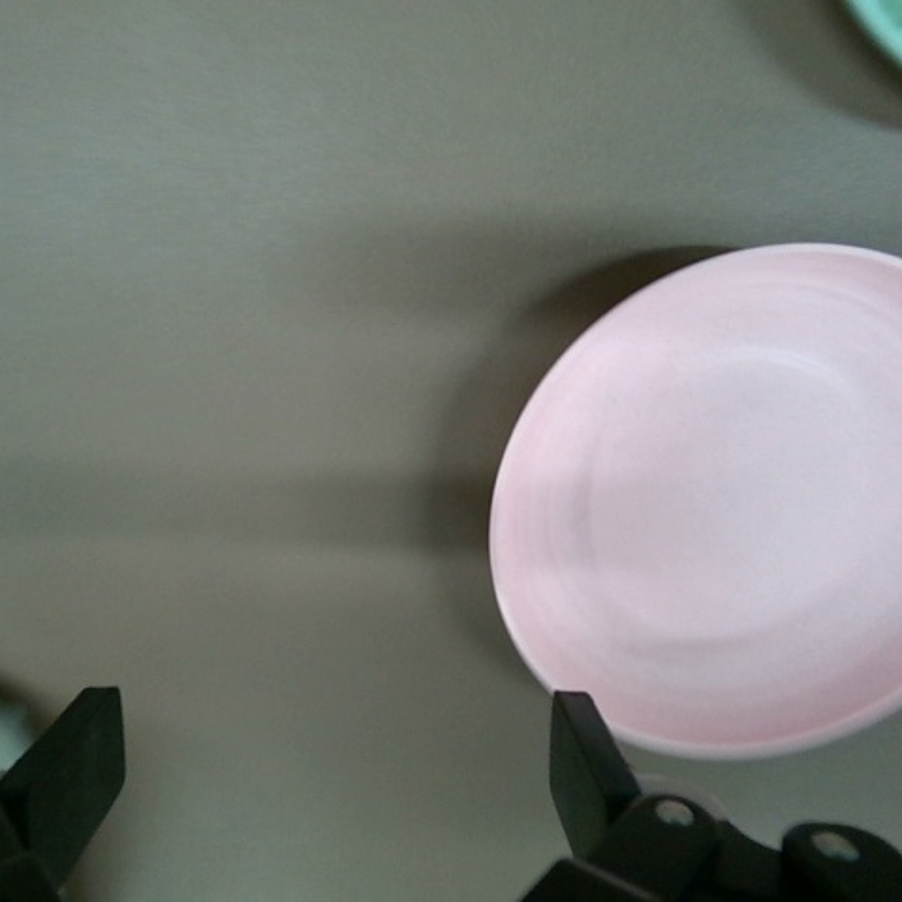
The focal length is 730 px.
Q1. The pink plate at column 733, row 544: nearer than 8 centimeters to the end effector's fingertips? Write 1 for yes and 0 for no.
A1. 0

